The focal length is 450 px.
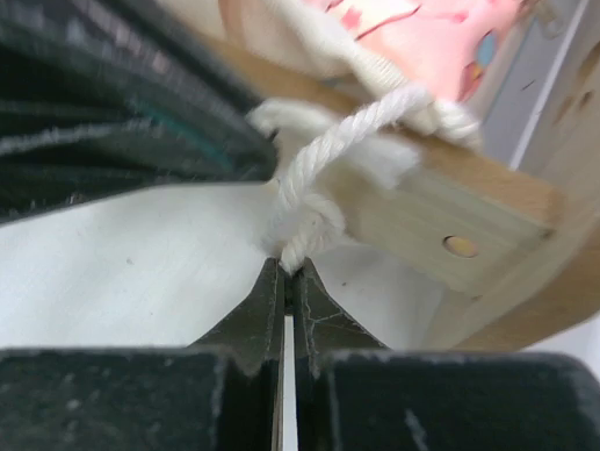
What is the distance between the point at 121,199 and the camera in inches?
9.51

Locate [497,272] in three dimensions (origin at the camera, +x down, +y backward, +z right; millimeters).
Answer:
(13, -125, 54)

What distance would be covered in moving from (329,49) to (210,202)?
14.7cm

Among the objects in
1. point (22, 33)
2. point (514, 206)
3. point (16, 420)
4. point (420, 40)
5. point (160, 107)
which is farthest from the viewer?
point (420, 40)

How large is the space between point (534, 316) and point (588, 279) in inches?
0.69

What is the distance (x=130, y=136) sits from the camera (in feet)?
0.29

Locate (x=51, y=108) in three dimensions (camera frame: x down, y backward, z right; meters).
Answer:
(-0.021, -0.078, -0.044)

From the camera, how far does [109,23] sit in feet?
0.26

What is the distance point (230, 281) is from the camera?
0.730 feet

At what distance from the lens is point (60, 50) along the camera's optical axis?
0.07 meters

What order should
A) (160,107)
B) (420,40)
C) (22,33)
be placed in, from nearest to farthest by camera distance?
(22,33) → (160,107) → (420,40)

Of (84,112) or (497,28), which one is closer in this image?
(84,112)

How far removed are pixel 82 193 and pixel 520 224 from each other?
0.10m

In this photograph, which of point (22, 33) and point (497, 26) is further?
point (497, 26)

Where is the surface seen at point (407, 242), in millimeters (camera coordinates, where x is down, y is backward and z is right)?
(5, -136, 32)

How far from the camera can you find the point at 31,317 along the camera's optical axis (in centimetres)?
21.3

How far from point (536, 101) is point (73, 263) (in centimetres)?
26.9

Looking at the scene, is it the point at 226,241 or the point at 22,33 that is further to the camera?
the point at 226,241

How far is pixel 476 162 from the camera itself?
4.34 inches

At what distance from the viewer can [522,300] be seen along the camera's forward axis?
0.336 feet

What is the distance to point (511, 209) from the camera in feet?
0.35

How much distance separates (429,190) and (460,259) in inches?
1.08
